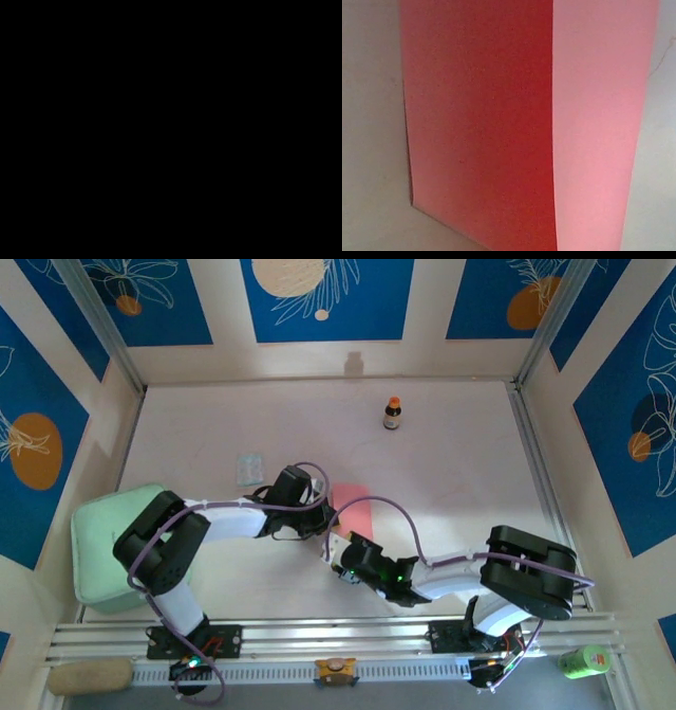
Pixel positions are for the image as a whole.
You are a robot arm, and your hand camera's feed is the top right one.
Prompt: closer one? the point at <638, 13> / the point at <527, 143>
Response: the point at <527, 143>

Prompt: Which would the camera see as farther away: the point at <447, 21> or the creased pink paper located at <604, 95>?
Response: the creased pink paper located at <604, 95>

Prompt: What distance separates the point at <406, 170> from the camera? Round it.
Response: 10 centimetres

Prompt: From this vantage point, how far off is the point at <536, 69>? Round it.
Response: 8 centimetres

